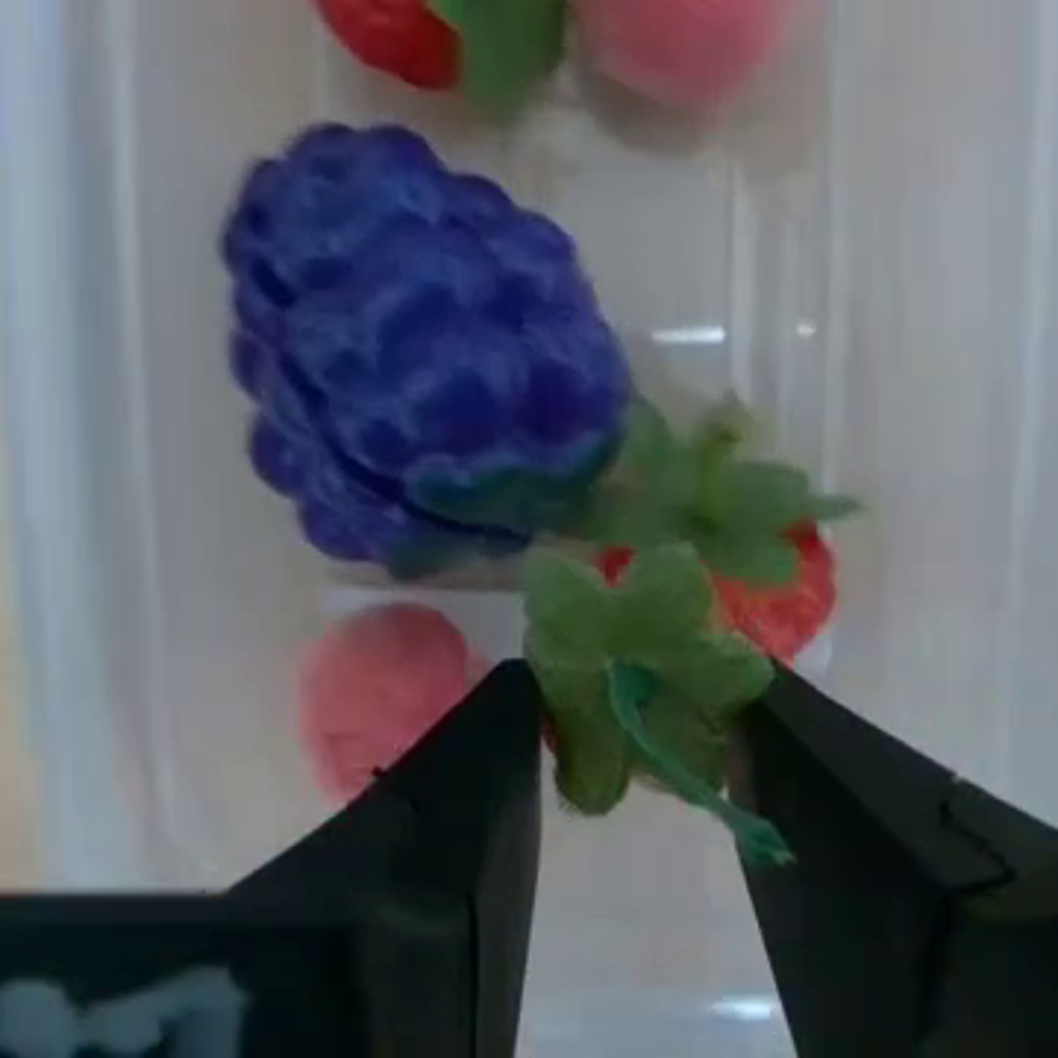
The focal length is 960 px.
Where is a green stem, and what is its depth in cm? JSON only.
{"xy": [630, 680], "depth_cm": 9.4}
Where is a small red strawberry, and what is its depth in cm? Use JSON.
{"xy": [421, 45], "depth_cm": 12.1}
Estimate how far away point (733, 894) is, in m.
0.163
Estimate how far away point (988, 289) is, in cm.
14.8
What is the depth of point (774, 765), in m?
0.086
